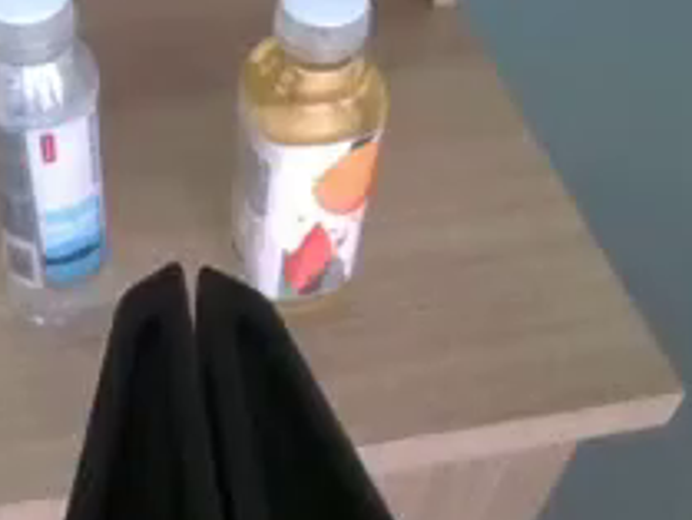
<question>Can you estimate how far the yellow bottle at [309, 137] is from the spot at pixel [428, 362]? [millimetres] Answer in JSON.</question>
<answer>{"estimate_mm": 150}</answer>
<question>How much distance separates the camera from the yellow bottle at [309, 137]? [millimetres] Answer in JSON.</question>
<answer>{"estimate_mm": 491}</answer>
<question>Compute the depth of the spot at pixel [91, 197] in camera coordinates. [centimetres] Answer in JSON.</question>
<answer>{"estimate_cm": 50}</answer>
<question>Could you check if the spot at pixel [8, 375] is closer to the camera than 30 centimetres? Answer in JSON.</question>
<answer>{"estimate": false}</answer>
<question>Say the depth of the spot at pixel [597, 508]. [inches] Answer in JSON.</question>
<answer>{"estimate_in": 57}</answer>
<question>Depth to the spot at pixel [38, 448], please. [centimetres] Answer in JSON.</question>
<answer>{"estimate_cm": 51}</answer>
